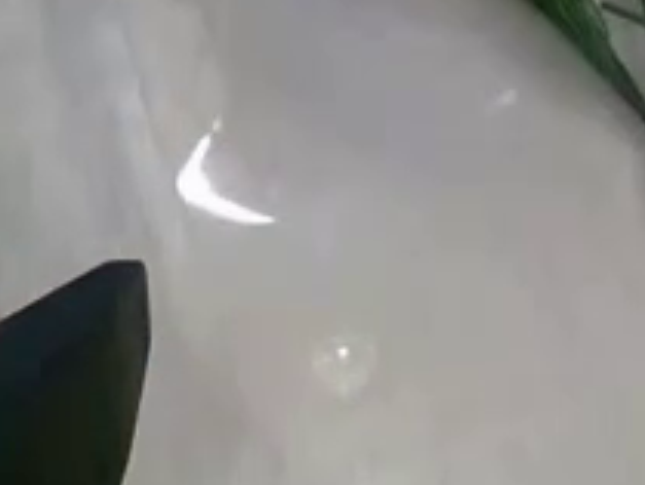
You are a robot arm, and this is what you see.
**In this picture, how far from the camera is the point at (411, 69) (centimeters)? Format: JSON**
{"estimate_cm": 49.4}

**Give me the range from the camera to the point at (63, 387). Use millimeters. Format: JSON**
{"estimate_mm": 83}

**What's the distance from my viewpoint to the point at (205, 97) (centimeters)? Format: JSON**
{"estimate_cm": 51.7}

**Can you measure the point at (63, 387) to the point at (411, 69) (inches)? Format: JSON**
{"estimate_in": 16.8}

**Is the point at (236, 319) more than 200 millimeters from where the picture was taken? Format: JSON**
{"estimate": true}

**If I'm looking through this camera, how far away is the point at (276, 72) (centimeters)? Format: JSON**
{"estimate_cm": 51.3}

